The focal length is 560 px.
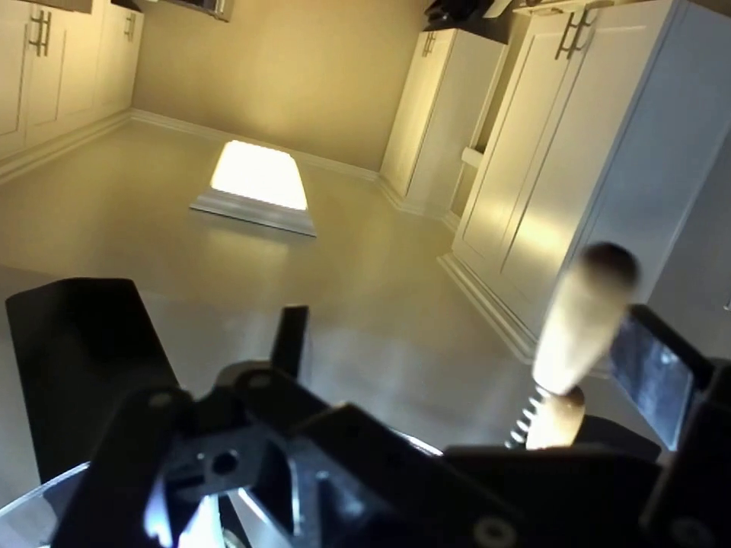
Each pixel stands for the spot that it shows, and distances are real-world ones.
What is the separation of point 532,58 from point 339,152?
2.038 m

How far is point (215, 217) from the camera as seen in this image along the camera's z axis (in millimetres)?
2225

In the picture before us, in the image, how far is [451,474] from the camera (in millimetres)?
81

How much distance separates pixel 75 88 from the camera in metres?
2.482

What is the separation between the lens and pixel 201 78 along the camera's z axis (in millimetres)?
3748

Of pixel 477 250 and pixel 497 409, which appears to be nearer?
pixel 497 409

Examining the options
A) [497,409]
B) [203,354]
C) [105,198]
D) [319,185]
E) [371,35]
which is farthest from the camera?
[371,35]

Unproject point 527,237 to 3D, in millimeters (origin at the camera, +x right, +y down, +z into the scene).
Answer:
(589, -132, 2042)

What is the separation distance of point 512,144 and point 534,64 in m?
0.331

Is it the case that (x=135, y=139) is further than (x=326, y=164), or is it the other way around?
(x=326, y=164)

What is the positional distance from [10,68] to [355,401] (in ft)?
5.226

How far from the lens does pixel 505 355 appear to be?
1801mm

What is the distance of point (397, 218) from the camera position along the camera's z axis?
3.268m

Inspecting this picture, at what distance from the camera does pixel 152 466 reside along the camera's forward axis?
0.293 feet

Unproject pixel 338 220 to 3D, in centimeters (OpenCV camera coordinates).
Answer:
(-13.5, -26.8, 278.8)

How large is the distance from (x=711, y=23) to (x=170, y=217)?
1.825m

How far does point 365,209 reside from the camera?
3.223m

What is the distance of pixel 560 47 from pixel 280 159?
6.003 ft

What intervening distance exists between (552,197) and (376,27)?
8.460 feet

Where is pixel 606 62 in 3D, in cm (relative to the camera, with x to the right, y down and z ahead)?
(76.5, -67.4, 178.3)

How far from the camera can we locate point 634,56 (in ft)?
5.397

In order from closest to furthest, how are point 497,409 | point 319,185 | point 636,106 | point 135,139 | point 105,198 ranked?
point 497,409 → point 636,106 → point 105,198 → point 135,139 → point 319,185
